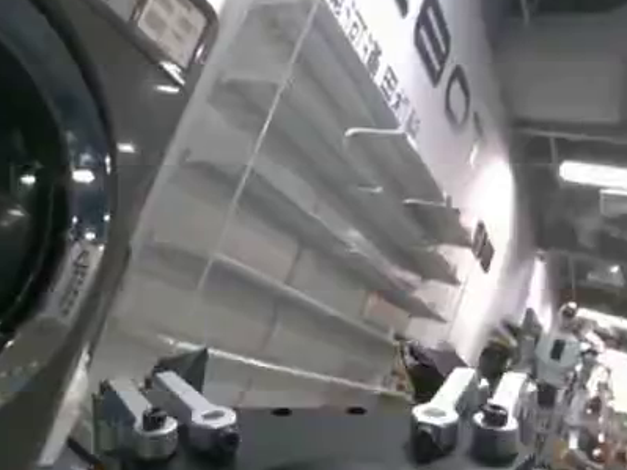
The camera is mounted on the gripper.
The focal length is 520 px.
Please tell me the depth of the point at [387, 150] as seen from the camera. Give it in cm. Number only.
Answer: 270.9
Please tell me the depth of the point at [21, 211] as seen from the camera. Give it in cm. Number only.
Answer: 63.3
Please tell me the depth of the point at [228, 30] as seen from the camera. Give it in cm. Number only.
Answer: 187.8
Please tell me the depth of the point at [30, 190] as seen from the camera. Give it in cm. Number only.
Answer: 63.2
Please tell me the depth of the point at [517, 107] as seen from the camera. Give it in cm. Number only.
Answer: 490.2
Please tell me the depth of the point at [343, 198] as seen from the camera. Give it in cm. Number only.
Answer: 280.9
